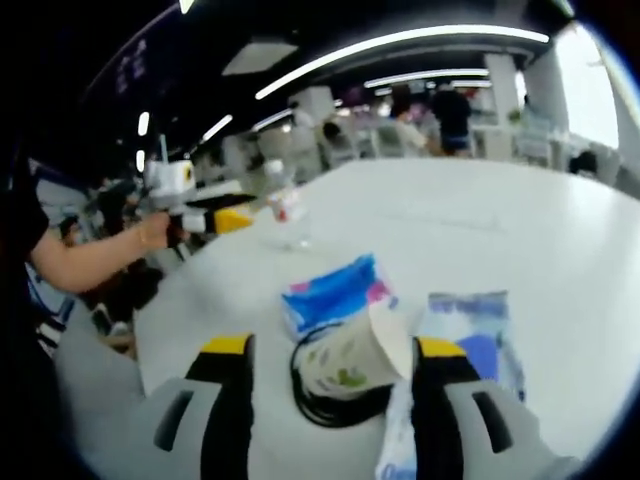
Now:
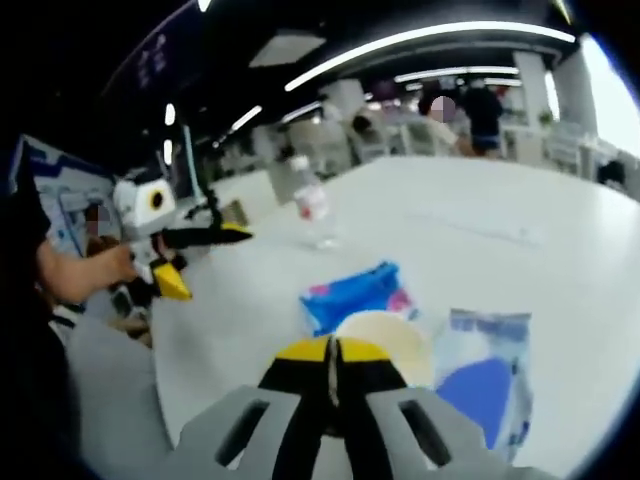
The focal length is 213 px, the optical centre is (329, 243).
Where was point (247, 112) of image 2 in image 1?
[218, 121]
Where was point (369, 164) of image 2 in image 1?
[341, 168]
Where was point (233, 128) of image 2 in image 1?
[204, 138]
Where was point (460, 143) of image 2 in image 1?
[429, 144]
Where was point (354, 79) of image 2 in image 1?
[324, 86]
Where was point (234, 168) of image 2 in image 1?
[204, 179]
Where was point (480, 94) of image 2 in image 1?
[449, 96]
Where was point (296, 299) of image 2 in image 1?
[276, 297]
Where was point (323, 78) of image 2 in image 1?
[294, 85]
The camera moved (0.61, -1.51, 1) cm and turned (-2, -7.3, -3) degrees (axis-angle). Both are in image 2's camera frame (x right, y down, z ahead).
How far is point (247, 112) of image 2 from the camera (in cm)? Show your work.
Match in image 1: (218, 121)
Lens distortion: too large to triangulate
Depth by eye ~ 428.5 cm
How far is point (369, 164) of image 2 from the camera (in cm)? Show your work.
Match in image 1: (341, 168)
Lens distortion: small
Corrected for the turn = (341, 168) rotated by (2, 7.3, 3) degrees = (373, 160)
Shift in x = 373 - 369 = 4 px, too small to triangulate
Depth by eye ~ 97.1 cm
